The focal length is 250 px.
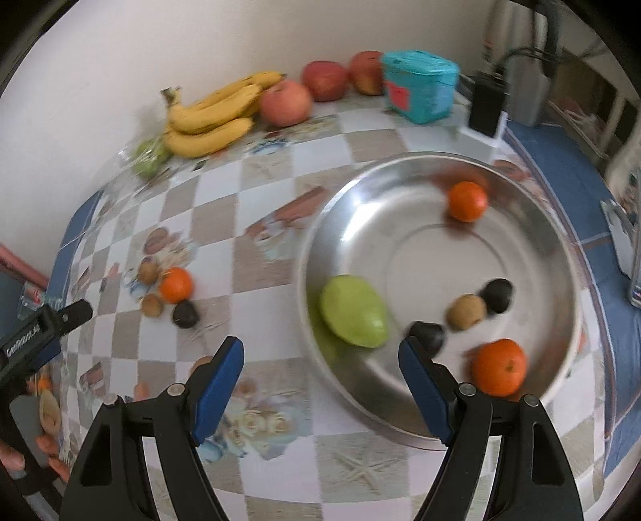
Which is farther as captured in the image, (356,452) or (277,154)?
(277,154)

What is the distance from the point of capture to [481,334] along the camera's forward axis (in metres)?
0.152

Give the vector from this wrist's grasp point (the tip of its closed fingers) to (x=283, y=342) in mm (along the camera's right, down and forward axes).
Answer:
(-29, 15, 55)

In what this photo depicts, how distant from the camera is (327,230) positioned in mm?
187

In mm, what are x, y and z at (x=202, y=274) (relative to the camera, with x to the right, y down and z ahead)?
(-117, -1, 229)

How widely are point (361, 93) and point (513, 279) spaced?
0.340 m

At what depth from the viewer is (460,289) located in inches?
6.66

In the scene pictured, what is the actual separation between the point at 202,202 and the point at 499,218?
32.6 centimetres

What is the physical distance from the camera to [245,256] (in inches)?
8.83

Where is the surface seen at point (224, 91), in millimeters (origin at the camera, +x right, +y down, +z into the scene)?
(-148, -286, 282)

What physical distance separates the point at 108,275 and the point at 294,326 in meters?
0.320

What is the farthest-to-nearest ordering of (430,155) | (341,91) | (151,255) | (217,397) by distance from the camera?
(341,91), (151,255), (430,155), (217,397)

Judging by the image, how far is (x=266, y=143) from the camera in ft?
0.945

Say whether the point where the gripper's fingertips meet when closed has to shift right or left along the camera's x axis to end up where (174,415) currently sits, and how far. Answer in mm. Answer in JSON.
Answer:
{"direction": "left", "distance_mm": 46}

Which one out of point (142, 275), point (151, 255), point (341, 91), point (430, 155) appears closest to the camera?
point (430, 155)

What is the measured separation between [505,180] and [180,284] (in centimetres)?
31.2

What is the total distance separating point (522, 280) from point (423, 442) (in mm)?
152

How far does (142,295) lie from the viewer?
9.48 inches

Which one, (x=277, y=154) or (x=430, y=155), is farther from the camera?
(x=277, y=154)

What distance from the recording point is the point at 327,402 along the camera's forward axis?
0.159 metres

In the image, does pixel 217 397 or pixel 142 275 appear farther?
pixel 142 275

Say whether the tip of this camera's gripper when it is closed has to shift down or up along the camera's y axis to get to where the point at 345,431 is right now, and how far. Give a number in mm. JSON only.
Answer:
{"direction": "down", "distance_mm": 73}

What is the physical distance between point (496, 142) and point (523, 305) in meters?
0.176

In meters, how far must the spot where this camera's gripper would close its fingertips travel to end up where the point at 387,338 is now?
0.062

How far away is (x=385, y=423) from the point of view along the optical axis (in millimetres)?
119

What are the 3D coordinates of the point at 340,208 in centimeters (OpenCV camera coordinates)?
(1.7, -5.4, 19.2)

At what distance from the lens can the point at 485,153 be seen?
0.653ft
